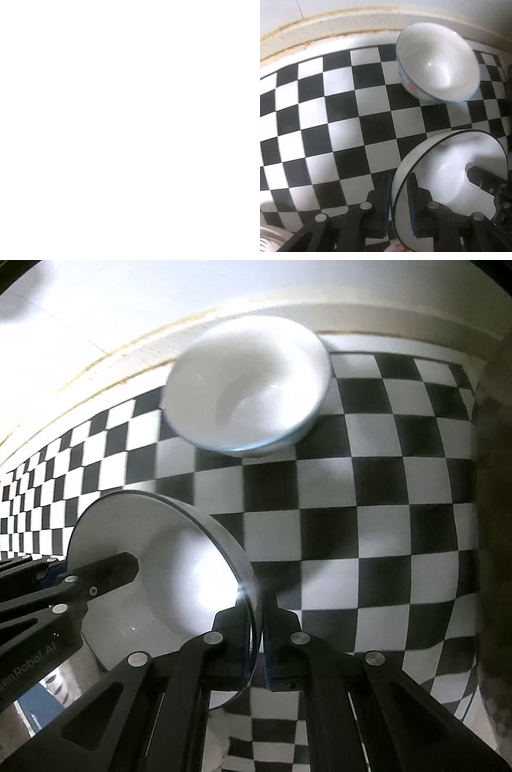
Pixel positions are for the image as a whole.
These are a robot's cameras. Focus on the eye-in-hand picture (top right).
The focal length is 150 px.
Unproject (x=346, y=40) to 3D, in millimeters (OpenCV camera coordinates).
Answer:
(-71, -151, 225)

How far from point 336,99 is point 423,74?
0.142m

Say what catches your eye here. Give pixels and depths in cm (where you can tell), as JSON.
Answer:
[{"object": "ribbed white plate", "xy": [267, 242]}, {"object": "beige ledge", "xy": [301, 35], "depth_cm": 19.9}, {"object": "black-and-white checkered cloth", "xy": [305, 124], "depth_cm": 19.8}]

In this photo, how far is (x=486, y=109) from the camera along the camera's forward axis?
238mm

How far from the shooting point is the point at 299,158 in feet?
0.620

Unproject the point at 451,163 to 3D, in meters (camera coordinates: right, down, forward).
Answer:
(0.073, 0.041, 0.151)

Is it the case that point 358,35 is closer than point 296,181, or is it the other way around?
point 296,181

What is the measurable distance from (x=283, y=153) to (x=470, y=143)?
0.251m

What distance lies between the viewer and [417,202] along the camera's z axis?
0.077m

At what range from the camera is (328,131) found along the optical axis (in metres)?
0.200

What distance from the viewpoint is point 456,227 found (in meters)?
0.051

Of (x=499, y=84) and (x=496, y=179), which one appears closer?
(x=496, y=179)

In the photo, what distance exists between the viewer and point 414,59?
233mm

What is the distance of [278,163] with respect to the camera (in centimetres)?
18.3

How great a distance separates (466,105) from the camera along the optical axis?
23.4 centimetres

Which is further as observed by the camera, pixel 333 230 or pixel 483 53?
pixel 483 53

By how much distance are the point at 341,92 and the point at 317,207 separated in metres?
0.174

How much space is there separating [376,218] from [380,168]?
133 mm
